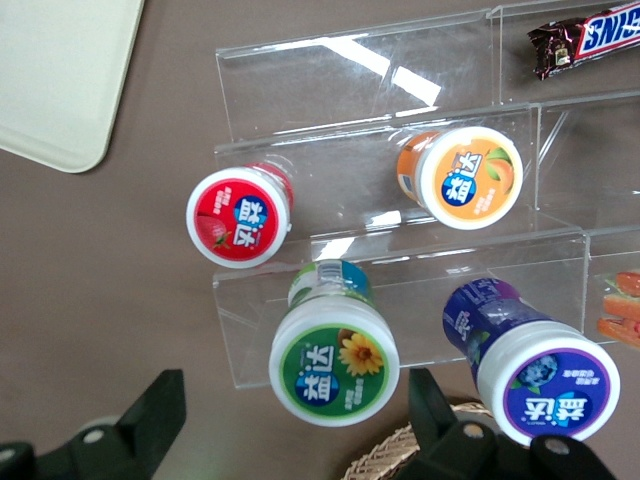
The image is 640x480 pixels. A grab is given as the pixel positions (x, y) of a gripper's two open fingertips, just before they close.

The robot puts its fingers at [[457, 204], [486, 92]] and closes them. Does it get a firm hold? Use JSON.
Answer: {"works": false, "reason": "finger_hits_object"}

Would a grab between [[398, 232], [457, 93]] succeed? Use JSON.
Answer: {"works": true}

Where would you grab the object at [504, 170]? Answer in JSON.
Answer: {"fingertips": [[436, 236], [471, 111]]}

